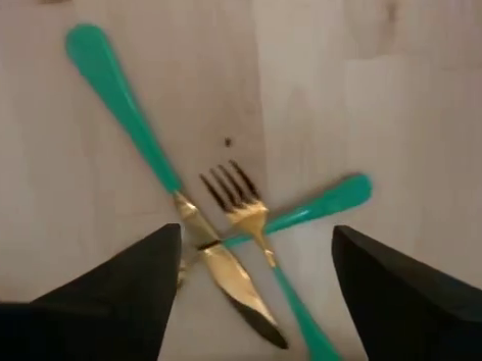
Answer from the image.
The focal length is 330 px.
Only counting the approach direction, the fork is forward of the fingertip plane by 8.1 cm.
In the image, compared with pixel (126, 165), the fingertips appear lower.
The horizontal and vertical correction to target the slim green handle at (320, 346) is 5.0 cm right and 12.1 cm down.
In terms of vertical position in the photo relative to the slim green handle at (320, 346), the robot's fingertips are further up.
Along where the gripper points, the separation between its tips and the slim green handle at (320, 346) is 6.6 cm.
